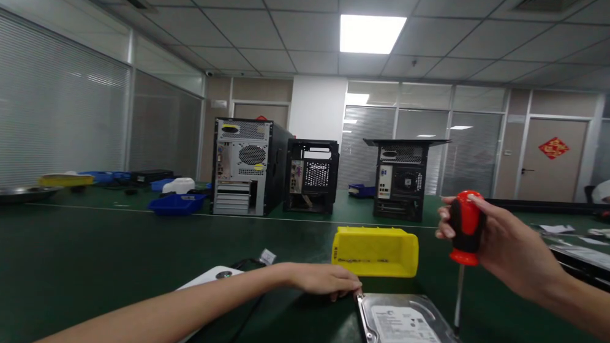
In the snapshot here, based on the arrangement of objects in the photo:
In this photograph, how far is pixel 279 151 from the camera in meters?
0.739

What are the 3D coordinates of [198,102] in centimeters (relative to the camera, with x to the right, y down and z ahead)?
(-200.8, -176.2, 387.2)

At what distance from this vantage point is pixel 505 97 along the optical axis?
9.563 ft

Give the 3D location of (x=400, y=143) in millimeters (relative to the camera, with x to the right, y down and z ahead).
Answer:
(347, -134, 647)

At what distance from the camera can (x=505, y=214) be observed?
162 mm

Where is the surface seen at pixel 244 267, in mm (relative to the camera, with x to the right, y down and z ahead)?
(-104, 226, 375)

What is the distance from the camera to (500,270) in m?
0.176

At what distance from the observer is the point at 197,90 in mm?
3749

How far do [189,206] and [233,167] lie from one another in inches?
8.52

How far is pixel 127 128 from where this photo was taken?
284.3 cm

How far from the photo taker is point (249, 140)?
25.96 inches

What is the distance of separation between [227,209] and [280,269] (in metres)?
0.523

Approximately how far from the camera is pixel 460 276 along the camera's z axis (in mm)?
201

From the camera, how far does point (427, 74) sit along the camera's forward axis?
96.32 inches
